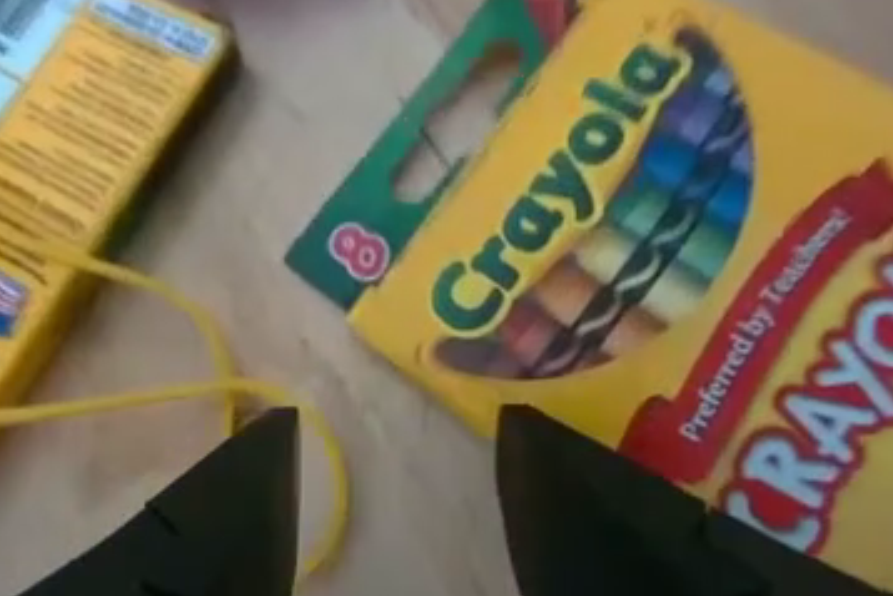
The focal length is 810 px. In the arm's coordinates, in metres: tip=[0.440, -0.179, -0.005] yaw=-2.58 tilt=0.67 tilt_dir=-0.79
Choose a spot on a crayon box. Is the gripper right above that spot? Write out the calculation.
Crayon box: pixel (742, 270)
Spot straight below the gripper: (411, 443)
Gap right in the picture ≈ 0.046 m
Gap up in the picture ≈ 0.021 m
Picture right, in the arm's axes = (cos(yaw), sin(yaw)) = (cos(-2.58), sin(-2.58)) = (-0.846, -0.533)
Picture up, in the arm's axes = (-sin(yaw), cos(yaw)) = (0.533, -0.846)
Move = gap right × picture right + gap up × picture up = 0.046 × (-0.846, -0.533) + 0.021 × (0.533, -0.846) = (-0.028, -0.042) m
New position = tip + move = (0.440, -0.179) + (-0.028, -0.042) = (0.412, -0.221) m
Distance to move = √((-0.028)² + (-0.042)²) = 0.050 m
Lined up (within 0.02 m)? 0.050 ≥ 0.02, so no
